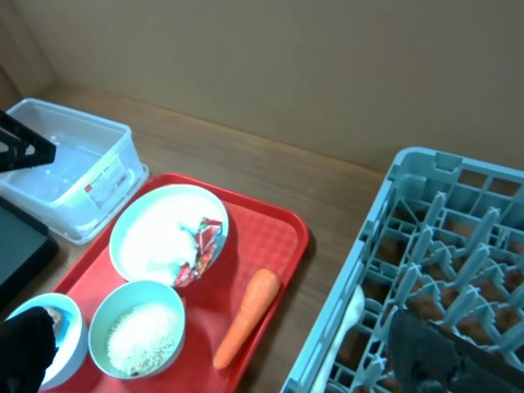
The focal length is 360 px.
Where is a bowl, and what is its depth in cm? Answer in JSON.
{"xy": [138, 294], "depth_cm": 46.4}
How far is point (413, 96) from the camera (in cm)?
43.8
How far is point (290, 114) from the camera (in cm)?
57.9
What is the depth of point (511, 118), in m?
0.391
